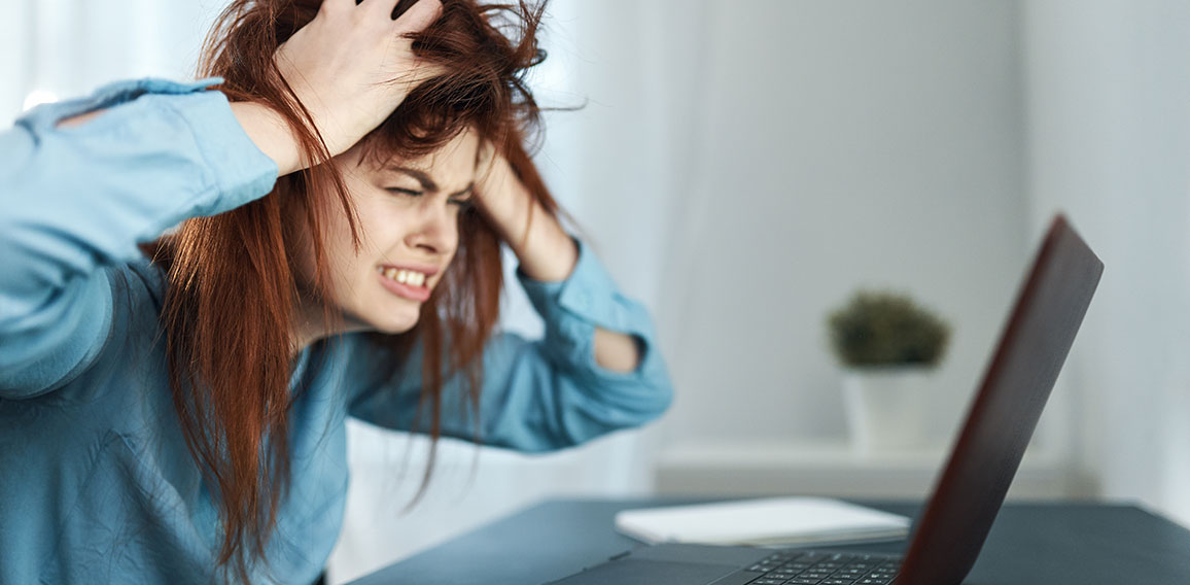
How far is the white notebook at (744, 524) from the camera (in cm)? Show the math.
Edges: (613, 521), (912, 521)
Physical size ~ 29.4 cm
Apparent size = 912 - 613 = 299 px
Focal length ~ 960 px
Distance from the camera = focal length * physical size / apparent size = 960 * 29.4 / 299 = 94.4 cm
